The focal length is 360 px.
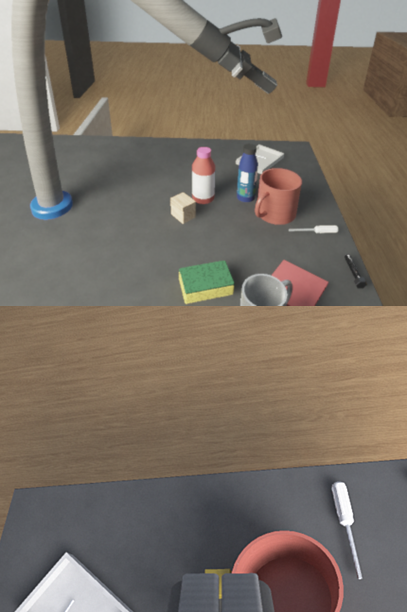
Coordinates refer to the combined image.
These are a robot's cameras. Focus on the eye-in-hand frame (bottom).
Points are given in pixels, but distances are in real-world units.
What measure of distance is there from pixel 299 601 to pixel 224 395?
1036mm

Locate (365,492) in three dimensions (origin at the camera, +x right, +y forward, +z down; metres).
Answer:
(0.182, 0.396, 0.038)

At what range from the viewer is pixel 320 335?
53.04 inches

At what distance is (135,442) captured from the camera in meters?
1.32

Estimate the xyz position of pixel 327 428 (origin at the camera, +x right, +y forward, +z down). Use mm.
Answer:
(400, 1159, -97)

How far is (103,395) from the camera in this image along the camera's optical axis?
1467mm

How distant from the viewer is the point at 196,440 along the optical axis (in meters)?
1.26

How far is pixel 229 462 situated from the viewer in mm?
1189

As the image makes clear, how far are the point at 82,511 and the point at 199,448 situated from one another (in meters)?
0.79

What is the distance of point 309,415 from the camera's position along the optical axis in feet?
3.93

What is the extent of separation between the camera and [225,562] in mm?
398

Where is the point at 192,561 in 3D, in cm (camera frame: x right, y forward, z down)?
(-1.2, 40.8, 11.6)

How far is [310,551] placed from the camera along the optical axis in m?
0.33

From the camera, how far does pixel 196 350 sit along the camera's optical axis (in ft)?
4.79
